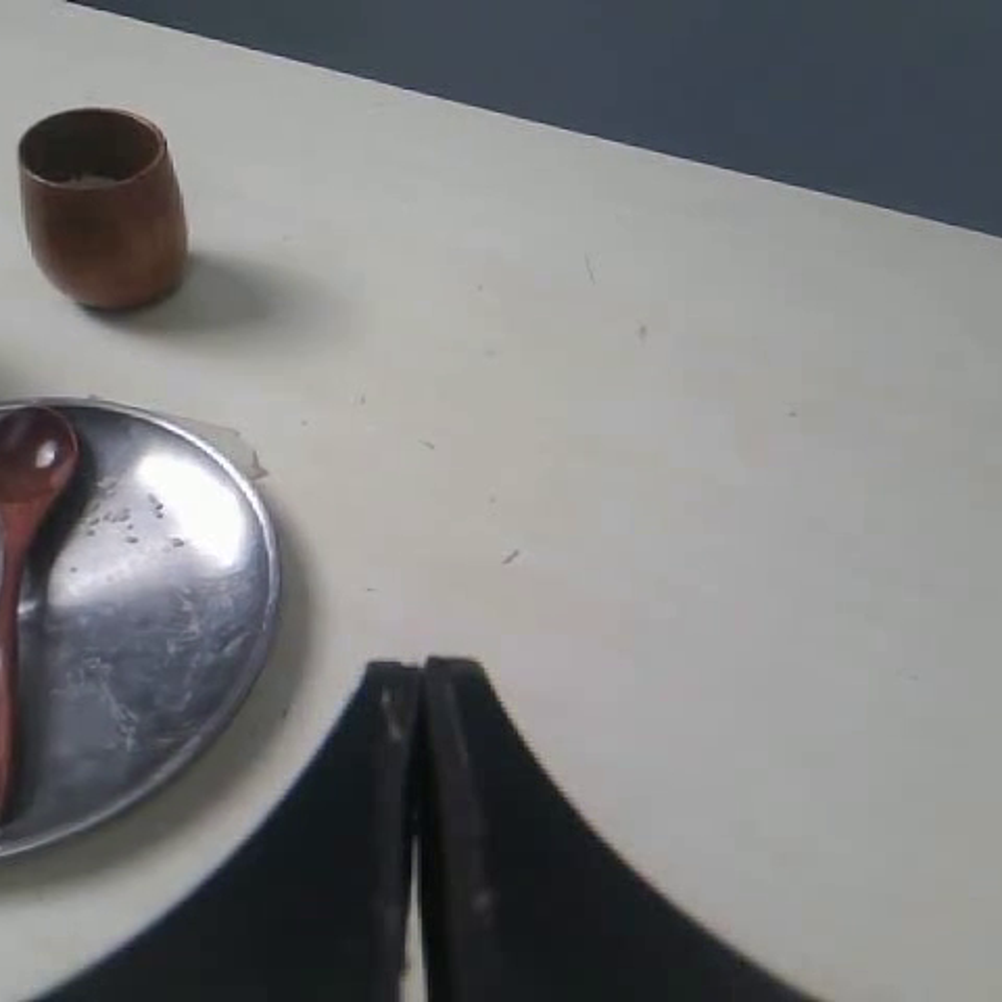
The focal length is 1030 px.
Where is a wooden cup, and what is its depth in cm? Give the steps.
Location: (103, 203)
Opposite edges: (84, 109), (121, 308)
Span in the image = √((121 - 84)² + (308 - 109)²) = 202 px
True span ≈ 9.4 cm
Depth = focal length · true span / span in the image = 1030 · 9.4 / 202 = 47.9 cm
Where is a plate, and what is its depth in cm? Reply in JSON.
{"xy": [153, 589], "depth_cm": 39.9}
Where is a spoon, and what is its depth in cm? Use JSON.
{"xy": [28, 454], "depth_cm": 42.9}
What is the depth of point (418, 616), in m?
0.404
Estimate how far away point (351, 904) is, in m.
0.069
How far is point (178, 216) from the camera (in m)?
0.495
